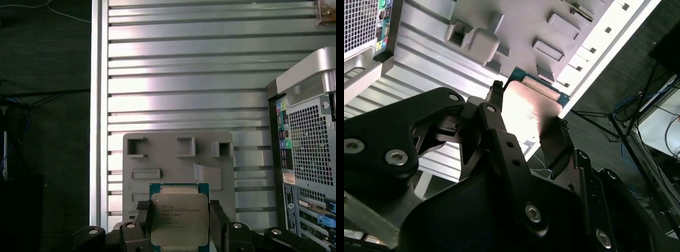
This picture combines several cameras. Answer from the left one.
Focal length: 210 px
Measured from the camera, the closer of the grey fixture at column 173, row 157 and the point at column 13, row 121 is the grey fixture at column 173, row 157.
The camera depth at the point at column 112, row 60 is 448 mm.
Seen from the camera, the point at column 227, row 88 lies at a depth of 431 mm.
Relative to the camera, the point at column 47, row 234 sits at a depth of 1210 mm.
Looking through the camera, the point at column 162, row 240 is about 152 mm away.
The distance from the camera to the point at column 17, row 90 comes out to 1328 mm.
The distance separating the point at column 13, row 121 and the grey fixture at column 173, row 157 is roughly 1247 mm.
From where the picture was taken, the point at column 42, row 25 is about 1386 mm away.
